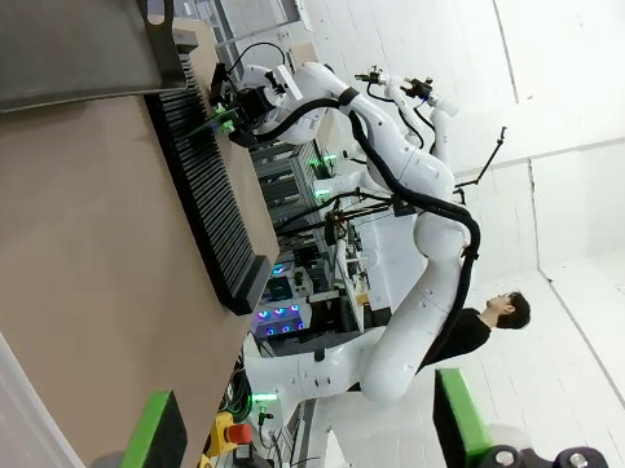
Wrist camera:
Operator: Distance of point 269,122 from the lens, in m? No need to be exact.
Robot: 0.9
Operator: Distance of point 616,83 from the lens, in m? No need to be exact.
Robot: 3.9
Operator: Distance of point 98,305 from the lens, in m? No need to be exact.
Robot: 0.4
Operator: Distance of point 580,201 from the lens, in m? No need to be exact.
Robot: 4.5
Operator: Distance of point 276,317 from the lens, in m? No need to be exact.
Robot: 3.0
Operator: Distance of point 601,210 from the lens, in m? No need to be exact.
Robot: 4.5
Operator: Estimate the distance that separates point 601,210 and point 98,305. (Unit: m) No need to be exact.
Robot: 5.3
